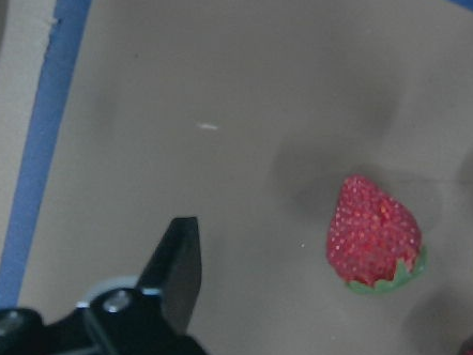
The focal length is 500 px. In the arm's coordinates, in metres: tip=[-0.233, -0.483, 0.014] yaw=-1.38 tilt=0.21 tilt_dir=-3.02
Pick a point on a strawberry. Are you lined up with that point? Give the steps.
Strawberry: pixel (376, 250)
Spot straight below the gripper: (340, 231)
Offset right in the image ≈ 0.011 m
Offset up in the image ≈ -0.002 m
Image right, in the arm's axes = (cos(yaw), sin(yaw)) = (cos(-1.38), sin(-1.38)) = (0.190, -0.982)
Image up, in the arm's axes = (-sin(yaw), cos(yaw)) = (0.982, 0.190)
Move = offset right * image right + offset up * image up = 0.011 * (0.190, -0.982) + (-0.002) * (0.982, 0.190) = (0.000, -0.011) m
New position = tip + move = (-0.233, -0.483) + (0.000, -0.011) = (-0.233, -0.494) m
Length of the move = sqrt(0.000^2 + (-0.011)^2) = 0.011 m
Lined up (within 0.02 m)? 0.011 < 0.02, so yes
